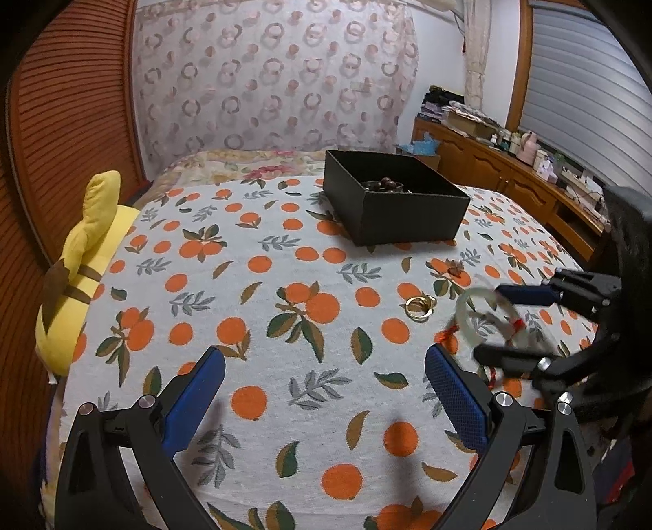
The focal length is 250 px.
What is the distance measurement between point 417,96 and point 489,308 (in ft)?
7.857

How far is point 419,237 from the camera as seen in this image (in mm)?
246

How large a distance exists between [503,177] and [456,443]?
5.455 ft

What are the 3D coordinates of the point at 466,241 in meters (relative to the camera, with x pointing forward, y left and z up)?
(0.268, -0.171, 0.045)

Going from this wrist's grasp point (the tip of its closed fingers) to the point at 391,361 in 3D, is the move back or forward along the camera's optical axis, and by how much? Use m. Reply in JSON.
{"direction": "forward", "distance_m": 0.022}

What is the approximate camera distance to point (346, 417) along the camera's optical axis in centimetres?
12.4

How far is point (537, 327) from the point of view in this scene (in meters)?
0.177

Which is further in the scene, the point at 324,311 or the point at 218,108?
the point at 218,108

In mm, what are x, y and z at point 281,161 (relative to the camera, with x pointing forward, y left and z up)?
(1182, 226, 601)

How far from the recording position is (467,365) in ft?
0.495

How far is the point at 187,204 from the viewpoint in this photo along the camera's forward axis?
0.912 feet

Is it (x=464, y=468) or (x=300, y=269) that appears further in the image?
(x=300, y=269)

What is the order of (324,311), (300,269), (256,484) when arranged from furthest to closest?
(300,269) → (324,311) → (256,484)

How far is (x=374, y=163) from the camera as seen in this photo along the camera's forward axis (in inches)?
11.91

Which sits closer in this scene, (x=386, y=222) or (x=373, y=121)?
(x=386, y=222)

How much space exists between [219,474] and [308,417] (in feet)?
0.199

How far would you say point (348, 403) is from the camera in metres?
0.130

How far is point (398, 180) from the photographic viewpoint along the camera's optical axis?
32.2cm

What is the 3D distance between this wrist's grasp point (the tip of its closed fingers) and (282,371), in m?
0.035

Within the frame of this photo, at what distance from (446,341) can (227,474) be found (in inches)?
6.57

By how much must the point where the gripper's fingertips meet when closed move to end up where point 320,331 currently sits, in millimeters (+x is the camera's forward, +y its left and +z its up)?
(35, 3, -1)

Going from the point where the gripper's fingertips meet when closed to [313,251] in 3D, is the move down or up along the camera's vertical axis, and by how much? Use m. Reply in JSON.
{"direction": "up", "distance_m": 0.058}

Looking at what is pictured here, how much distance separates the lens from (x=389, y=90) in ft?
5.392

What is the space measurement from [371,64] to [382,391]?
2.266m

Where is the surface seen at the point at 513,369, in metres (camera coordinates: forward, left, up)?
(0.105, -0.106, -0.052)

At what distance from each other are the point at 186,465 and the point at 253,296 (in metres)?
0.127

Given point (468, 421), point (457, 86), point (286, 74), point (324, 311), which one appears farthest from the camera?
point (457, 86)
